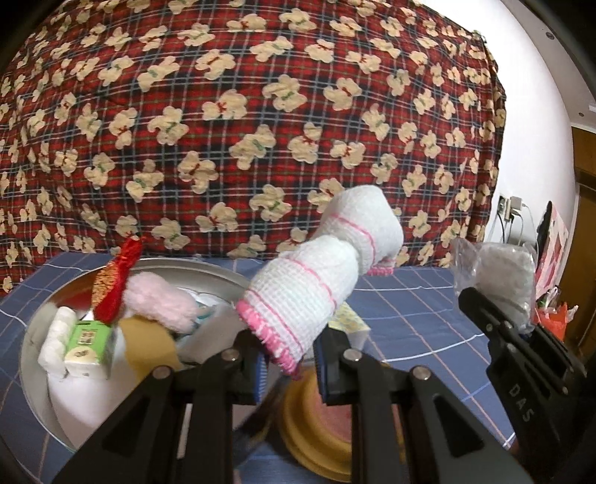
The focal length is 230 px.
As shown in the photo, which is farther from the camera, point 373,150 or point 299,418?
point 373,150

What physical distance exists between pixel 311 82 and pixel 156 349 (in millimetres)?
442

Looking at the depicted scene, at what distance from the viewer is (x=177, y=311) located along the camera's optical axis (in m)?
0.153

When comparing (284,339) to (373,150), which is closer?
(284,339)

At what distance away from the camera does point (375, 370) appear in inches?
2.71

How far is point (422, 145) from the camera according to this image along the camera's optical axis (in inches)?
17.25

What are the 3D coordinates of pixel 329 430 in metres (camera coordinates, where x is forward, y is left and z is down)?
(0.110, -0.024, 0.111)

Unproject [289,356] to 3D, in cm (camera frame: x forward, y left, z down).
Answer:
(7.8, 0.1, 3.7)

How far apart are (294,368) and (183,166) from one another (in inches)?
14.70

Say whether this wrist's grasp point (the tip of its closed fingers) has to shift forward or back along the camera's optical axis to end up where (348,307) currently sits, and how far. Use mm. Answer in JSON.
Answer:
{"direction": "forward", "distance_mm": 122}

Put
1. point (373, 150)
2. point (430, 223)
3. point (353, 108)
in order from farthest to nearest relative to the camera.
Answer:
point (430, 223) → point (373, 150) → point (353, 108)

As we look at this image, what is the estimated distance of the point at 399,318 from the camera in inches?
13.09

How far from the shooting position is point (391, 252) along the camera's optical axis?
0.118m

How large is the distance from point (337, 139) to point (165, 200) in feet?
1.106

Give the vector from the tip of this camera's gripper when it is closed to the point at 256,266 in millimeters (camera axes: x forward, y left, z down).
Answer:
(304, 67, -13)

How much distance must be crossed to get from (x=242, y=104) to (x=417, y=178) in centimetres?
42.6

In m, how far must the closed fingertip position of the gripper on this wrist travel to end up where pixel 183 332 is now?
0.094

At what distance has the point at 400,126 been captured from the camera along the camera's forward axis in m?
0.402

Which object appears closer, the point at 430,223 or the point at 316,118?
the point at 316,118

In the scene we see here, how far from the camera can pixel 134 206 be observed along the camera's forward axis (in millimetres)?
343

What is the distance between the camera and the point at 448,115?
41.6 centimetres

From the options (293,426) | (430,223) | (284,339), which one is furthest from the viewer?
(430,223)

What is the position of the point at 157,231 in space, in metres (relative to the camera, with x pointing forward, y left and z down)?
(0.380, 0.257, -0.046)

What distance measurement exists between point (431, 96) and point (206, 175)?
562 mm

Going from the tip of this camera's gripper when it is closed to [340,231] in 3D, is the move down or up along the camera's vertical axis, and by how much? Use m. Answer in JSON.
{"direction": "up", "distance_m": 0.046}

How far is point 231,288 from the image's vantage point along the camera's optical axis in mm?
277
